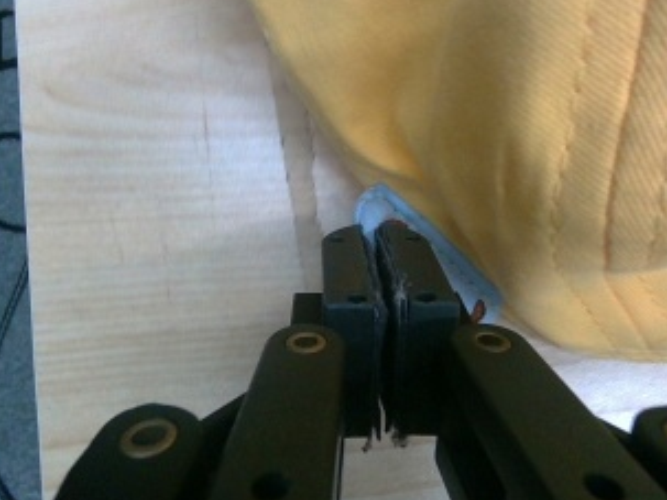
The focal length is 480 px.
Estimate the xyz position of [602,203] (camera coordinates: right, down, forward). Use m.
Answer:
(0.052, -0.009, 0.093)

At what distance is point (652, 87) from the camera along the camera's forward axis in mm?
82

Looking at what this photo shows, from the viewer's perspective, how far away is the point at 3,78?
0.818 metres

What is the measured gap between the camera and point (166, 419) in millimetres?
60

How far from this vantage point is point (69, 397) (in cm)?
12.7

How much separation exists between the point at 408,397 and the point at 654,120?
65 mm

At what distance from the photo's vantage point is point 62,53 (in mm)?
141

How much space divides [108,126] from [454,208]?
0.329 ft

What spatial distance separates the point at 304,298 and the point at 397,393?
25 mm

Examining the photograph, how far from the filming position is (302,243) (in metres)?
0.128

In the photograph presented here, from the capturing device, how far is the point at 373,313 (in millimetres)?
80

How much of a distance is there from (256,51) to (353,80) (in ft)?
0.113

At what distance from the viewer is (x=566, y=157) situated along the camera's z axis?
0.093 m

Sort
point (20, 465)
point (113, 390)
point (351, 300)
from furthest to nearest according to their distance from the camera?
point (20, 465)
point (113, 390)
point (351, 300)

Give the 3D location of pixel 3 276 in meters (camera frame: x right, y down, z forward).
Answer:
(-0.541, 0.043, 0.768)

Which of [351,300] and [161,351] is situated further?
[161,351]

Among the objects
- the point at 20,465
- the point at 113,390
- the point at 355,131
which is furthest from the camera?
the point at 20,465

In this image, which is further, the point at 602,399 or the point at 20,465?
the point at 20,465

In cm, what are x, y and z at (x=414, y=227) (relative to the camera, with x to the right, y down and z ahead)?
(1.8, -0.5, 10.9)

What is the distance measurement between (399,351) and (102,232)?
0.306ft

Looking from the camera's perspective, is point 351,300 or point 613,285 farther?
point 613,285

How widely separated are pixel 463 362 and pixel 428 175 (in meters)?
0.045

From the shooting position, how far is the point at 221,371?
12.5 centimetres
